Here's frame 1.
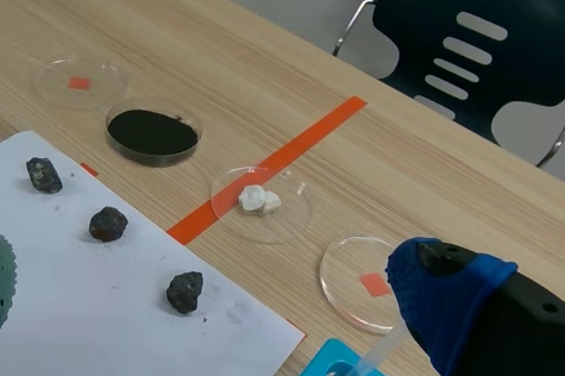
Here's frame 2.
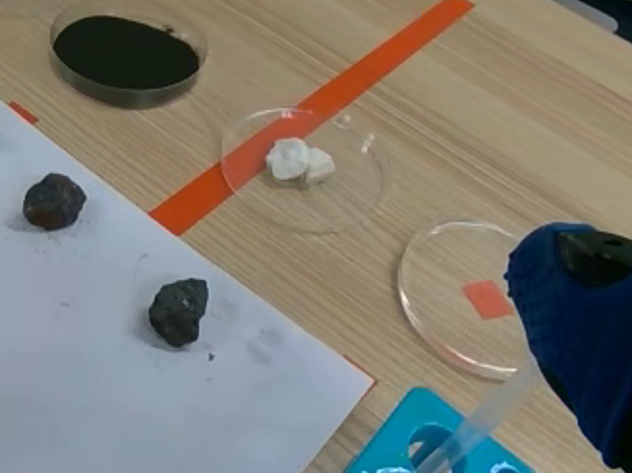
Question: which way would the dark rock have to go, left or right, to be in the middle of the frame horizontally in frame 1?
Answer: right

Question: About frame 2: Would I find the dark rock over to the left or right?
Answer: left

